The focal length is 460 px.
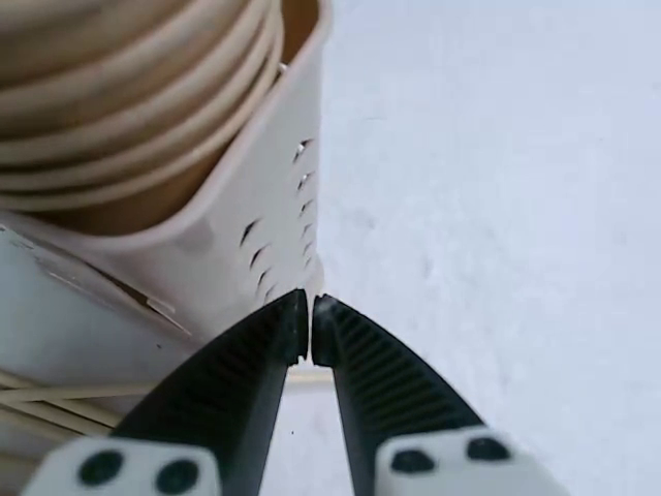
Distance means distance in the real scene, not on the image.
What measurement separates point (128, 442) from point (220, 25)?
6.8cm

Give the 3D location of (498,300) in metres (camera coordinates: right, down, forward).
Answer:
(0.080, 0.026, 0.237)

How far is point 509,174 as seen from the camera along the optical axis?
0.881 ft

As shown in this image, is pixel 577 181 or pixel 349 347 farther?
pixel 577 181

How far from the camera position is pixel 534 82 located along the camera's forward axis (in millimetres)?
297

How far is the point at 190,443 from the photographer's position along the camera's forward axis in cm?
8.1

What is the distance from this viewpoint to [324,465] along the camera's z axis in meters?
0.203

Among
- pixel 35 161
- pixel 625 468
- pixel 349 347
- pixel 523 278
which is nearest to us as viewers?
pixel 35 161

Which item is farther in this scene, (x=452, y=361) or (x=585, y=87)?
(x=585, y=87)

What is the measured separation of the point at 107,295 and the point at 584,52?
32.1 cm

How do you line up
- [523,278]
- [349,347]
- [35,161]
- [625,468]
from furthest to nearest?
1. [523,278]
2. [625,468]
3. [349,347]
4. [35,161]

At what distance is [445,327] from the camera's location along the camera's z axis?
0.757 ft

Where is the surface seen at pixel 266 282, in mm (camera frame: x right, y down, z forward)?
(-23, 11, 145)

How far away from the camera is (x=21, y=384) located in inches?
8.46

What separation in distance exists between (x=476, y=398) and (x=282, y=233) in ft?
0.446

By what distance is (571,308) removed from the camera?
0.236 metres

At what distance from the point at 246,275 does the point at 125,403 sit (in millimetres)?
132

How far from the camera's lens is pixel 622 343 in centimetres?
22.9

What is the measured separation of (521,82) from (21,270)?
307 millimetres

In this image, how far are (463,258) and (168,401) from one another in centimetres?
18.5

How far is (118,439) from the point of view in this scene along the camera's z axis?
79 millimetres

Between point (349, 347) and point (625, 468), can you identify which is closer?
point (349, 347)

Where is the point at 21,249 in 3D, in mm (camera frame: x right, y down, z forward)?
(-167, 1, 244)
